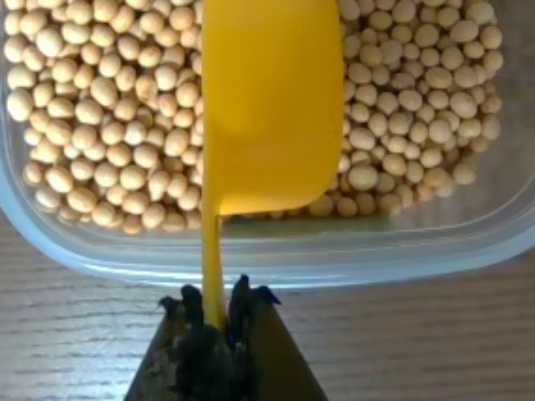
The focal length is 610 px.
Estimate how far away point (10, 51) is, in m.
0.164
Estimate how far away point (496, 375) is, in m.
0.220
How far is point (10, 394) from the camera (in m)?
0.244
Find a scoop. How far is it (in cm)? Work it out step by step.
Pixel: (272, 27)
Edges: (204, 142), (340, 142)
Size in pixels = 340 - 204 = 136 px
Real size: about 3.0 cm
Distance from the camera = focal length * real size / size in pixels = 610 * 3.0 / 136 = 13.5 cm
